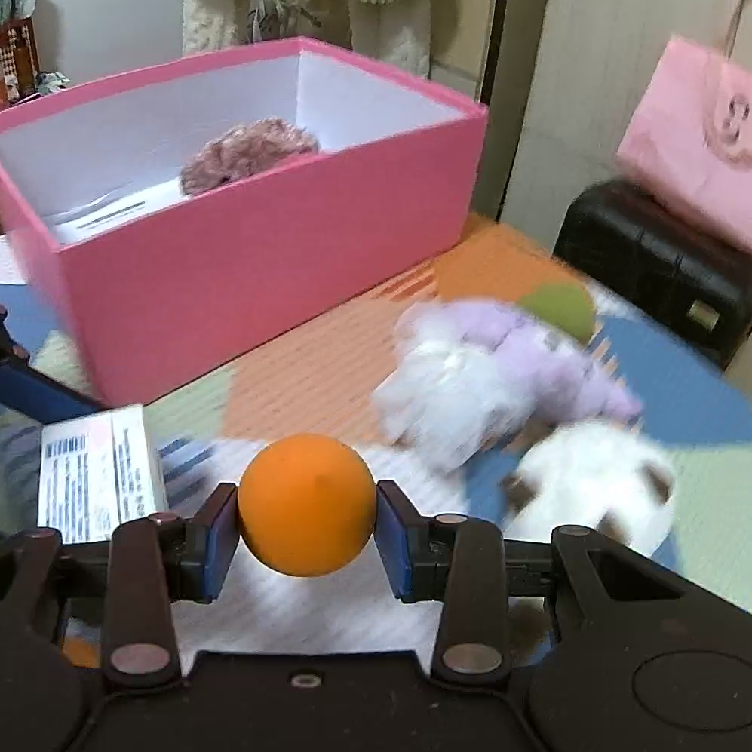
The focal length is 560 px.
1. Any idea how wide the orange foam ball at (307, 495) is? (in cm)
About 3.2 cm, judging by the image.
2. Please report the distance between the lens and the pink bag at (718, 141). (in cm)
Depth: 61.1 cm.
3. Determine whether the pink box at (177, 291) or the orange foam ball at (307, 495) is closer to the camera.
That would be the orange foam ball.
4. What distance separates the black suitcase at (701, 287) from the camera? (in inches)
Roughly 26.0 in from the viewpoint.
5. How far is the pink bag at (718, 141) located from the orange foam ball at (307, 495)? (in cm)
Roughly 86.5 cm in a straight line.
